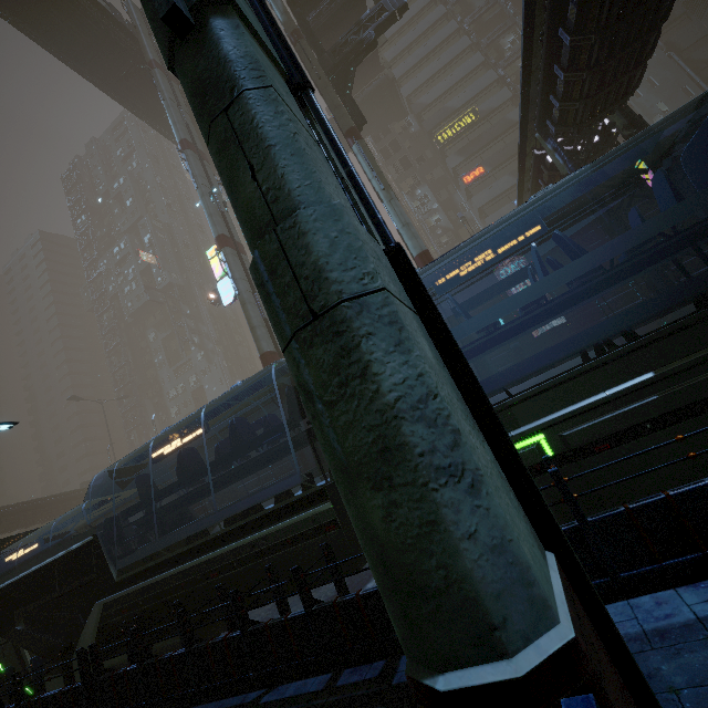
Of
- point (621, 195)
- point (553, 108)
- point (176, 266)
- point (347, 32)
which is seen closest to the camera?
point (553, 108)

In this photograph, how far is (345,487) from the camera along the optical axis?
1901 mm

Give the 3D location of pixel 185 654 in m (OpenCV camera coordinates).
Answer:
(-2.64, 4.69, 5.53)

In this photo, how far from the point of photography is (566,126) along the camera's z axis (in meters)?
14.0

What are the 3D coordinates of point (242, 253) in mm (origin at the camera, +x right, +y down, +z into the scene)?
(-7768, -6995, 24734)

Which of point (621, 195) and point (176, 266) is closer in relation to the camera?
point (621, 195)

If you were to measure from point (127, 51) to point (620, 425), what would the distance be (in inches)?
1732

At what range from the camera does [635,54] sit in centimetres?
1158

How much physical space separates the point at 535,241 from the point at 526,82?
14.0 meters

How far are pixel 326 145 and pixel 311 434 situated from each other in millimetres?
5600

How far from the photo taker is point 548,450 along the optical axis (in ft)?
16.5

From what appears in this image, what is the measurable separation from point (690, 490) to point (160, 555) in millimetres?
10718

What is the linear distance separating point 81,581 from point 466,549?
11.2m

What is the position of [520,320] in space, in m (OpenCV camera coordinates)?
(2.82, -0.57, 6.00)

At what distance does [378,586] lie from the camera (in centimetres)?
183

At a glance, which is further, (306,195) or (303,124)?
(303,124)

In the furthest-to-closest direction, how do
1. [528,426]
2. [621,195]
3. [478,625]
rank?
[621,195]
[528,426]
[478,625]

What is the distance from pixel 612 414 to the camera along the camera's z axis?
15.6ft

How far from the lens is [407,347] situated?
1.87 metres

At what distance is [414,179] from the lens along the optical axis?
145 feet

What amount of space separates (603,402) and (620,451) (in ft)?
2.23

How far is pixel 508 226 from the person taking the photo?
6508 millimetres

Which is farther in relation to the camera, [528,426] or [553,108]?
[553,108]
